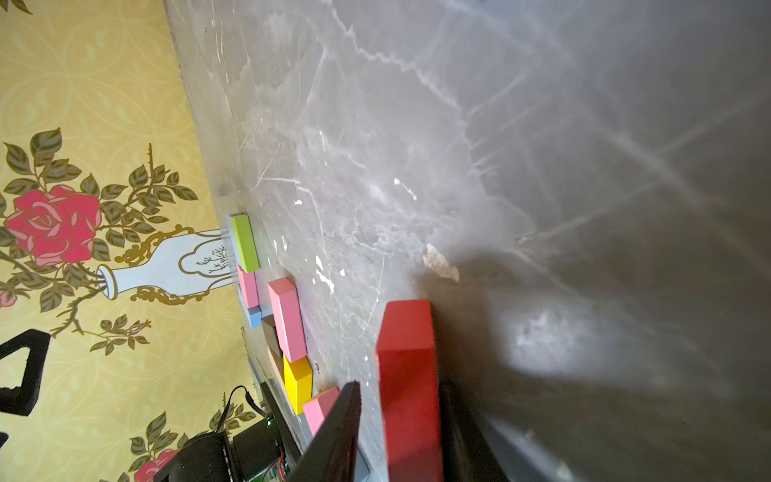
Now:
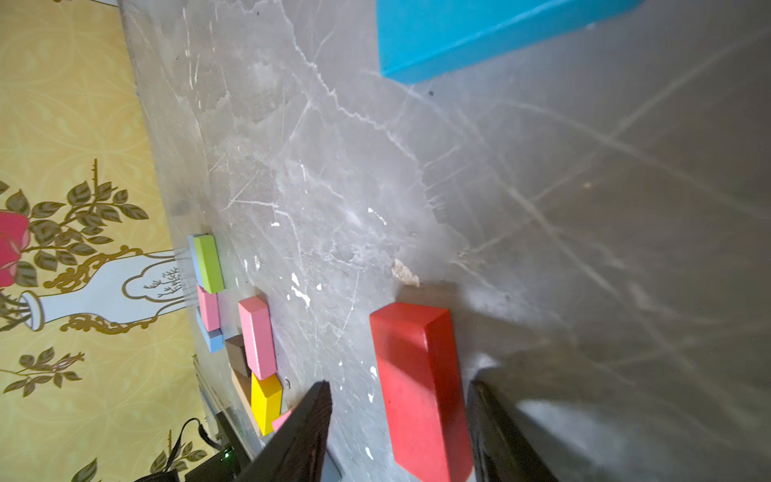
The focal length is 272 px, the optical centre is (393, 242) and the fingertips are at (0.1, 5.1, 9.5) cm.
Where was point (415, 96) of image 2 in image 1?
[458, 9]
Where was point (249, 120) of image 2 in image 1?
[269, 86]
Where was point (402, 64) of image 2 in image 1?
out of view
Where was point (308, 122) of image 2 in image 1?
[325, 77]
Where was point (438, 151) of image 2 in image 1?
[492, 88]
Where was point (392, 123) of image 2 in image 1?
[425, 58]
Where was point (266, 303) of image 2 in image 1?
[295, 286]
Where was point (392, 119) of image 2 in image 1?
[425, 50]
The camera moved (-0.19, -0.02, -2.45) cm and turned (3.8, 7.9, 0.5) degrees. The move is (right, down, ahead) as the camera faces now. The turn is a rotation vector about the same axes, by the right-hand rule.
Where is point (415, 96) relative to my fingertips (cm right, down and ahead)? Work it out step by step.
Same point in image 1: (458, 9)
Lens distortion: small
With the camera's turn undone = (458, 9) rotated by (-3.8, -7.9, -0.5) degrees = (415, 43)
Disparity in y = 43 - 96 = -53 px
Pixels from centre = 43 - 242 = -199 px
Depth = (focal length * move down - pixels from centre * move ahead) / disparity = (272 * (-0.02) - (-199) * (-2.45)) / (-53) = (-5.44 - 487.55) / (-53) = -492.99 / (-53) = 9.3 cm
Right of the camera ~ 0.8 cm
Down from the camera ~ -4.6 cm
Offset = (right, down, depth) - fingertips = (0.8, -4.6, 9.3) - (0.1, 5.1, 9.5) = (0.7, -9.7, -0.2) cm
Between the fingers? no
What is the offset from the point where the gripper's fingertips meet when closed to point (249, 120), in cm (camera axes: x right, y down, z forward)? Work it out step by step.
Same point in image 1: (269, 86)
Lens distortion: small
With the camera's turn undone = (269, 86) rotated by (-3.8, -7.9, -0.5) degrees = (225, 100)
Disparity in x = 225 - 249 = -24 px
Pixels from centre = 225 - 393 = -168 px
Depth = (focal length * move right - pixels from centre * move ahead) / disparity = (272 * (-0.19) - (-168) * (-2.45)) / (-24) = (-51.68 - 411.6) / (-24) = -463.28 / (-24) = 19.3 cm
Right of the camera ~ -10.2 cm
Down from the camera ~ -8.1 cm
Offset = (right, down, depth) - fingertips = (-10.2, -8.1, 19.3) - (0.1, 5.1, 9.5) = (-10.3, -13.2, 9.8) cm
Between the fingers? no
